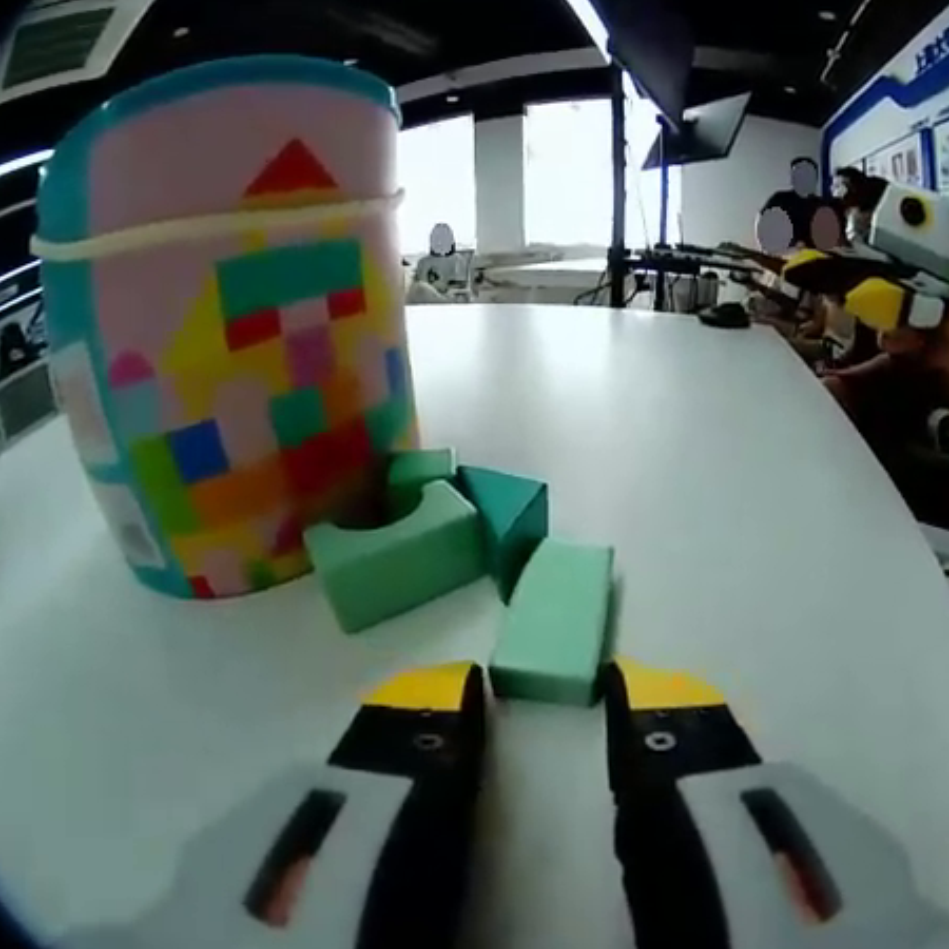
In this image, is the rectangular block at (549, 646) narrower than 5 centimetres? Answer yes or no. Yes.
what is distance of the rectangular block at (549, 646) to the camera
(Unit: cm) Judging by eye, the rectangular block at (549, 646) is 12 centimetres from the camera.
